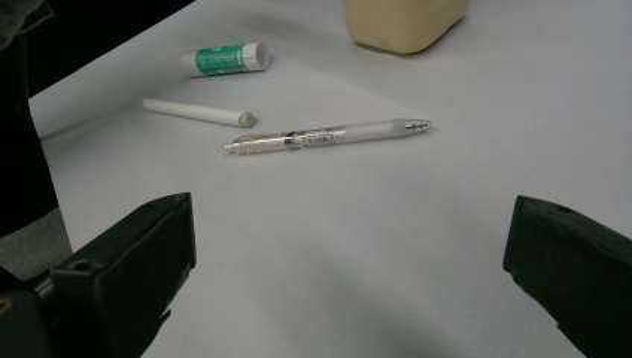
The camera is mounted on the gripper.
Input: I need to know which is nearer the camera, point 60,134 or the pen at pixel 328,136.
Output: The pen at pixel 328,136
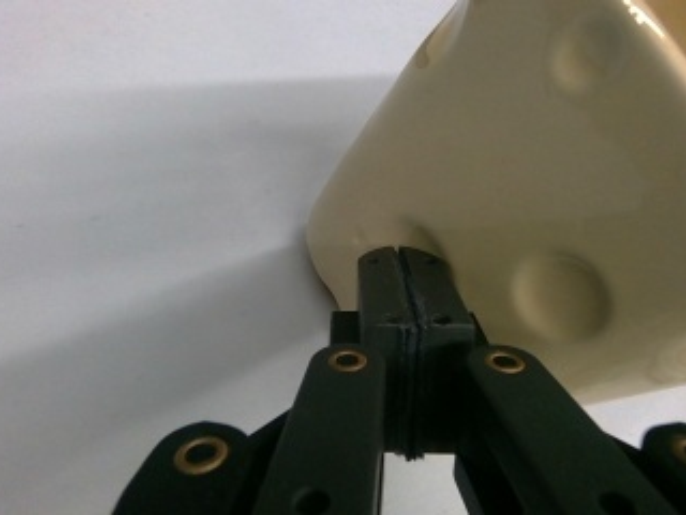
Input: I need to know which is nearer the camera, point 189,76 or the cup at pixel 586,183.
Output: The cup at pixel 586,183
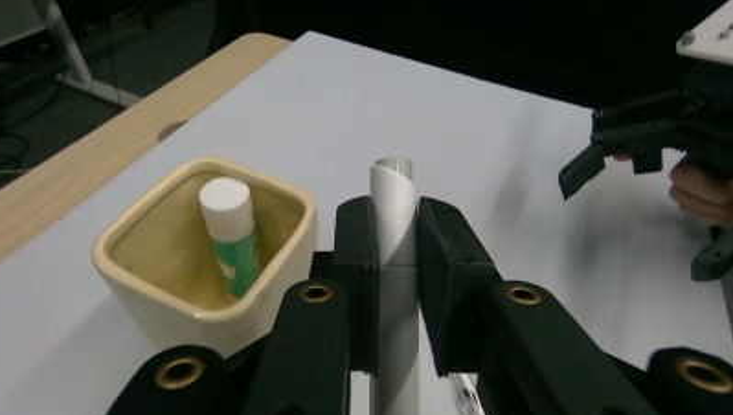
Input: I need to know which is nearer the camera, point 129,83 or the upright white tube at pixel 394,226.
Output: The upright white tube at pixel 394,226
